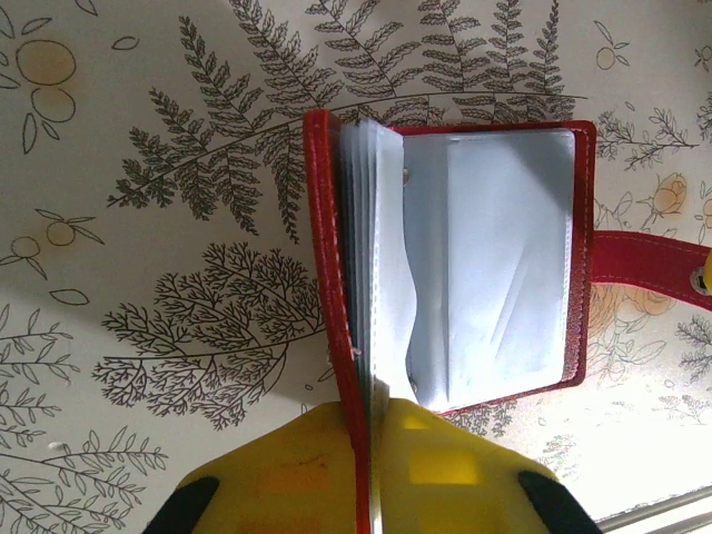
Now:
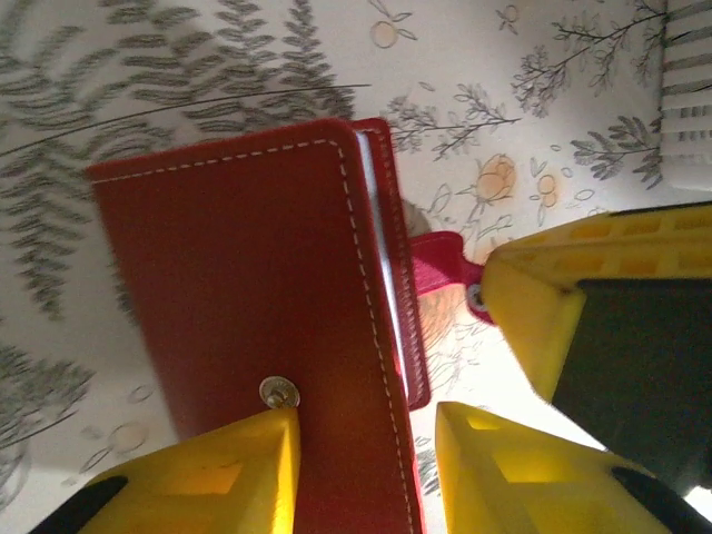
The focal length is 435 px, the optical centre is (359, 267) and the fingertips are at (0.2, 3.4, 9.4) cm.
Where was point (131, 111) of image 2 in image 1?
[420, 91]
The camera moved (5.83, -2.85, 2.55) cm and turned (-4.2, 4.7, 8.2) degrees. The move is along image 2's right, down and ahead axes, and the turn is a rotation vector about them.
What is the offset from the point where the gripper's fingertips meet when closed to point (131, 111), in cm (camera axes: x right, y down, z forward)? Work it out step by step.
Match in image 1: (420, 91)
Lens distortion: small
With the camera's turn undone = (420, 91) rotated by (4.2, -4.7, -8.2) degrees = (357, 49)
Shift in x = 357 - 131 = 226 px
Pixels from centre = 357 - 359 = -2 px
Depth = (focal length * move right - pixels from centre * move ahead) / shift = (435 * 5.83 - (-2) * 2.55) / 226 = (2536.05 - (-5.1)) / 226 = 2541.15 / 226 = 11.2 cm
Right of the camera = (x - centre x) * depth / focal length = (131 - 359) * 11.2 / 435 = -5.9 cm
Down from the camera = (y - centre y) * depth / focal length = (111 - 267) * 11.2 / 435 = -4.0 cm
Offset = (right, down, depth) - fingertips = (-5.9, -4.0, 11.2) - (0.2, 3.4, 9.4) = (-6.1, -7.4, 1.8) cm
Between the fingers? no
